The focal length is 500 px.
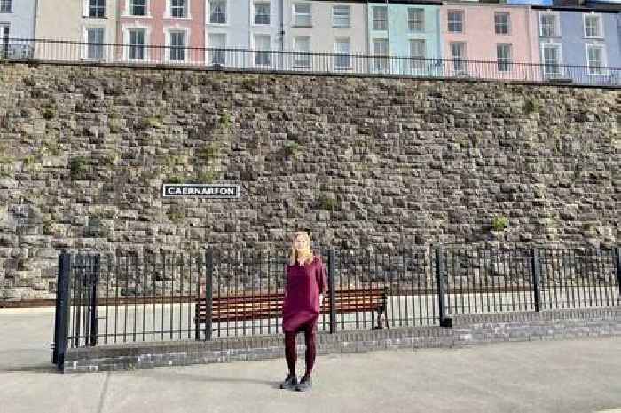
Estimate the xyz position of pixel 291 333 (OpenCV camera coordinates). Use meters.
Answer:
(-0.21, 1.41, 5.56)

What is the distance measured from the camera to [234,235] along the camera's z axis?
17.1m

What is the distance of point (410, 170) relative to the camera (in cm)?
1891

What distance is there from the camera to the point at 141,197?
667 inches

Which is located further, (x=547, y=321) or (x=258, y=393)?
(x=547, y=321)

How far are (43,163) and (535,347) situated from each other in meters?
15.7

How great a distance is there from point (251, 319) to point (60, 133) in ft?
40.8

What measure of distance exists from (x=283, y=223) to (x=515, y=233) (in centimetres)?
871

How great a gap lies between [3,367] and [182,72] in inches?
549

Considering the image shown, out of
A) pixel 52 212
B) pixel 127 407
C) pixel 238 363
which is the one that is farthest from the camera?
pixel 52 212

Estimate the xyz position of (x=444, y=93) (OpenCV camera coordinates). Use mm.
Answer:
(5440, -4591, 20406)

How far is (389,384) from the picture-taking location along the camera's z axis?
19.6 ft

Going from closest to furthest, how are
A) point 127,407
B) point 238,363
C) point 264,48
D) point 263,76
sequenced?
point 127,407
point 238,363
point 263,76
point 264,48

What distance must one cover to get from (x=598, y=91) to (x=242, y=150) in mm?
15730

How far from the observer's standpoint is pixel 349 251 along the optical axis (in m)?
17.5

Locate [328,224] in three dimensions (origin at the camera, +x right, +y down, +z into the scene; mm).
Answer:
(645, 629, 17766)

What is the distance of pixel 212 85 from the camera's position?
18953 mm

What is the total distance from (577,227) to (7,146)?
20.8 metres

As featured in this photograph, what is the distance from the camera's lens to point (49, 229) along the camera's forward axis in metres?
16.1

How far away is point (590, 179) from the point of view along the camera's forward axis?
2005 cm

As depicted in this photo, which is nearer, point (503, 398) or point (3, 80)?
point (503, 398)

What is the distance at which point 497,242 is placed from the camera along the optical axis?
1844cm

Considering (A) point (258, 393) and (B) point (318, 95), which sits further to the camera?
(B) point (318, 95)
